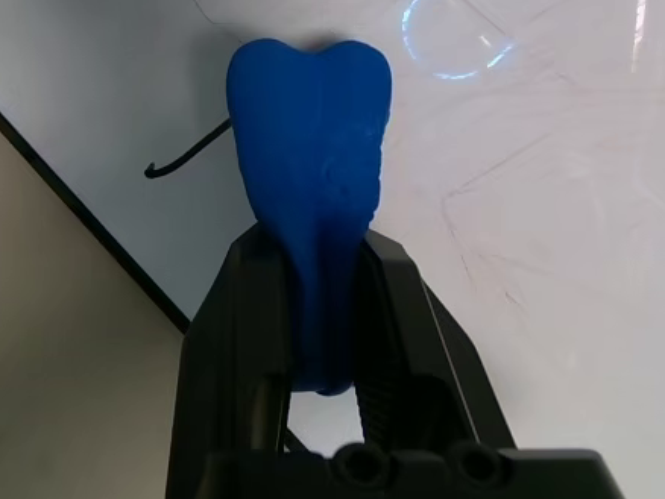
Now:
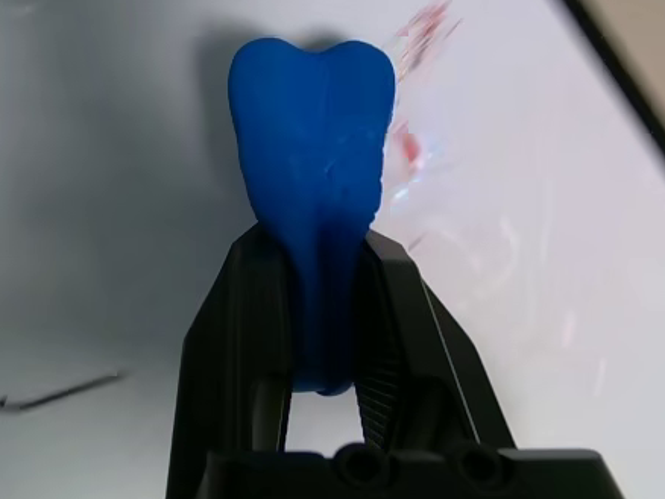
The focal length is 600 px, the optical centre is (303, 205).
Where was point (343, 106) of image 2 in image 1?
moved
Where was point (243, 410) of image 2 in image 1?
on the gripper
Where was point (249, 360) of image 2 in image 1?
on the gripper
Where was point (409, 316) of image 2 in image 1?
on the gripper
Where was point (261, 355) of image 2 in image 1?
on the gripper
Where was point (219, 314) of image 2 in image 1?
on the gripper
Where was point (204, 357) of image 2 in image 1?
on the gripper
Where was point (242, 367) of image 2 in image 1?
on the gripper
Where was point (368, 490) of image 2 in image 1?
on the gripper
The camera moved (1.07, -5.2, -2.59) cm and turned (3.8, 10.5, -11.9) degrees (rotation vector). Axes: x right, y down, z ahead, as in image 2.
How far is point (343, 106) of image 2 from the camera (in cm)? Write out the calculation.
In image 1: it moved, so can't triangulate
Estimated depth: about 11.8 cm
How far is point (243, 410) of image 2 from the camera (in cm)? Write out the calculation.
In image 1: it moves with the camera, so can't triangulate
Estimated depth: about 7.4 cm
